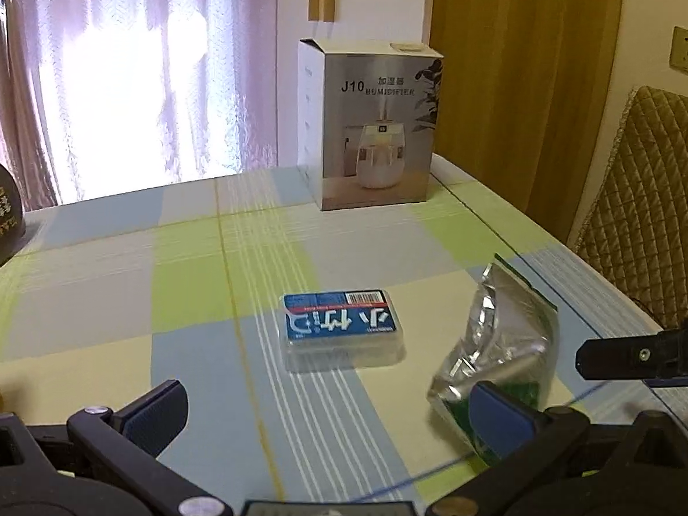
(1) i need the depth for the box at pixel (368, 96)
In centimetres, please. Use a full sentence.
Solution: In camera coordinates, the box at pixel (368, 96) has a depth of 41.7 cm.
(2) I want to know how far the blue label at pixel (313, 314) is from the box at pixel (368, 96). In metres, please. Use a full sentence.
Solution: The straight-line distance between the blue label at pixel (313, 314) and the box at pixel (368, 96) is 0.247 m.
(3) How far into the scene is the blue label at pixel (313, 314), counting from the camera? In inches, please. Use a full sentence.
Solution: From the viewpoint of this photo, the blue label at pixel (313, 314) is 11.9 in away.
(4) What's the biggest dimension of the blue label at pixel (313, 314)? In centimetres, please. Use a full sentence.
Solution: At full length, the blue label at pixel (313, 314) measures close to 7.4 cm.
